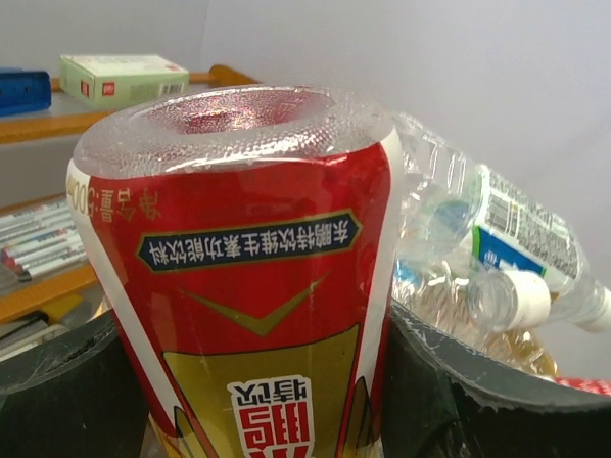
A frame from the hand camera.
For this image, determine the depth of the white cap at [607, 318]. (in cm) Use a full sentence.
In camera coordinates, the white cap at [607, 318] has a depth of 27.8 cm.
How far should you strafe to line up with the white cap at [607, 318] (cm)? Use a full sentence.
In the left-right direction, the white cap at [607, 318] is displaced from the claw by 21.2 cm to the right.
